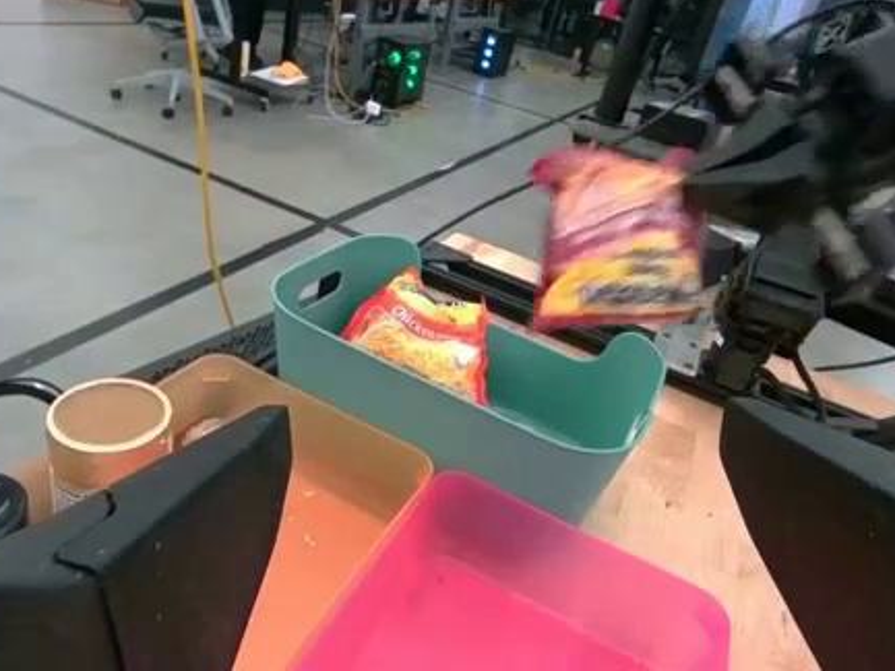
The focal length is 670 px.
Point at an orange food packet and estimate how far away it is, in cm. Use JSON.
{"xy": [418, 329], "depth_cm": 53.3}
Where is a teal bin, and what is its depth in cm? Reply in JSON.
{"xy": [546, 442], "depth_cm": 38.6}
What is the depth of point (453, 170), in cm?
380.5
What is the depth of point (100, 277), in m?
2.122
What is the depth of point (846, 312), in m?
0.903
